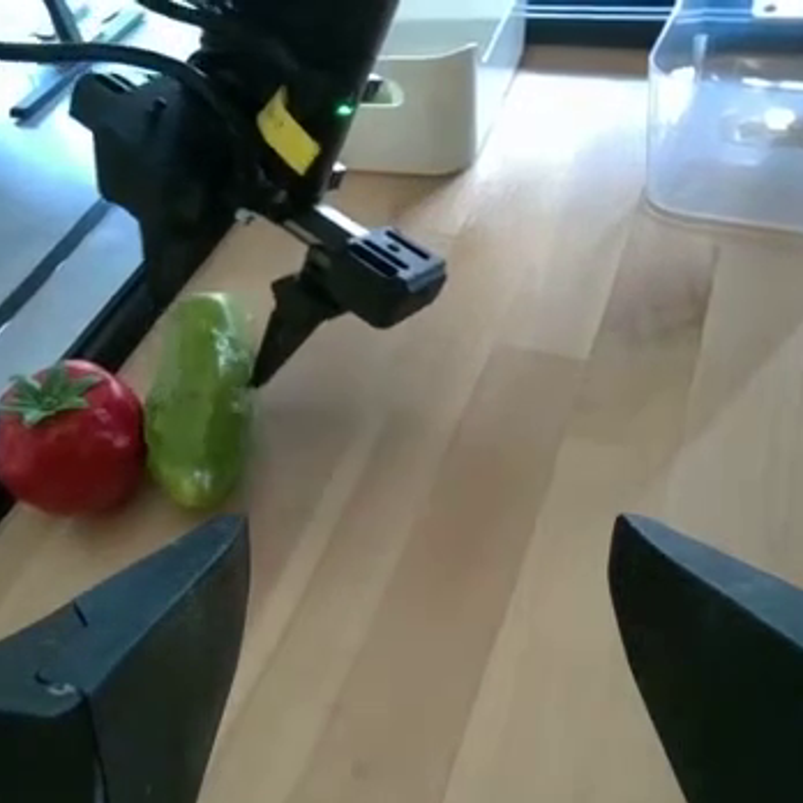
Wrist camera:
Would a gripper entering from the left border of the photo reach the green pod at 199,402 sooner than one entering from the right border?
yes
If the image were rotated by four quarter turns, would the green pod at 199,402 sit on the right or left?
left
